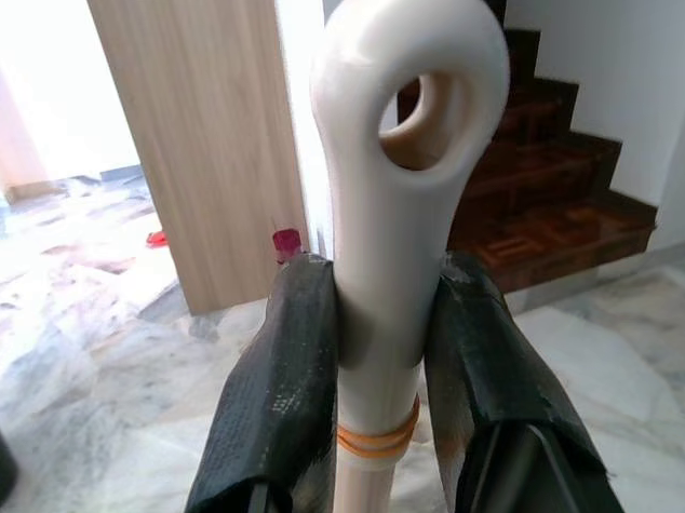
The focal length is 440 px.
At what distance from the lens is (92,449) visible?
40.30 inches

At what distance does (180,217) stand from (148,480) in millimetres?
668

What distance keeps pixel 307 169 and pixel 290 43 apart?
302 mm

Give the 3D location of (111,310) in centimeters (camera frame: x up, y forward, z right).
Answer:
(-18.5, 151.2, -78.9)

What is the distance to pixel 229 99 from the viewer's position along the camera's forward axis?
1124 millimetres

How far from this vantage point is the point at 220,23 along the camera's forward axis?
103.3 cm

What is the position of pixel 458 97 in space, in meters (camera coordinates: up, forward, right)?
(0.023, 0.064, 0.017)

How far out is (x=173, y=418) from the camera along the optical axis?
107.8cm

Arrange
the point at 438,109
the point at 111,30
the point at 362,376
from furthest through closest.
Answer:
the point at 111,30, the point at 362,376, the point at 438,109

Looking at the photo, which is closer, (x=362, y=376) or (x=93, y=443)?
(x=362, y=376)

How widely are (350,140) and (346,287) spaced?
0.028 metres

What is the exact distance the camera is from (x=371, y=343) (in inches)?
3.34

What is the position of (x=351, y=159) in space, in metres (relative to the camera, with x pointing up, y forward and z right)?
(0.014, 0.064, 0.001)

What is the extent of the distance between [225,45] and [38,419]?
3.419 ft

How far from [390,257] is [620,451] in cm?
106.4

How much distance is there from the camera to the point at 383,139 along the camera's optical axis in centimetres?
7.2

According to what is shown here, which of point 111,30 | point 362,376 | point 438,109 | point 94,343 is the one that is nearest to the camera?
point 438,109

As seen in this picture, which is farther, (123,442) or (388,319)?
(123,442)

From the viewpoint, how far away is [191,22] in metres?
1.017

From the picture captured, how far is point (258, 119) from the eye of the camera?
116.7 cm

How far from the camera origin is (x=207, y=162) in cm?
119.4

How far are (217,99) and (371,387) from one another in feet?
3.788

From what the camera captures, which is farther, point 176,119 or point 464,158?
point 176,119
